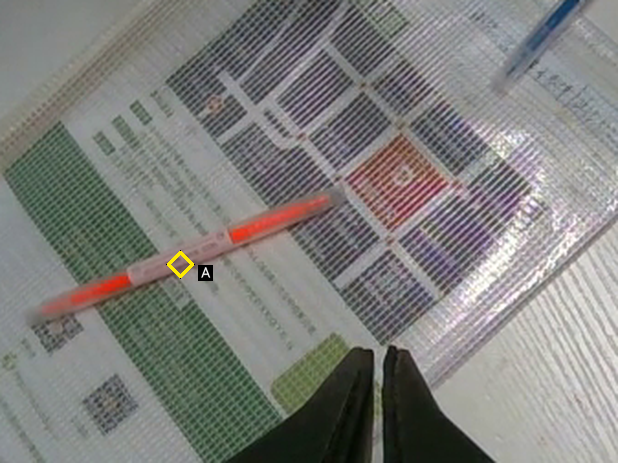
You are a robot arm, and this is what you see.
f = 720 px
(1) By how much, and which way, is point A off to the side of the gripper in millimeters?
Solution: Left by 95mm.
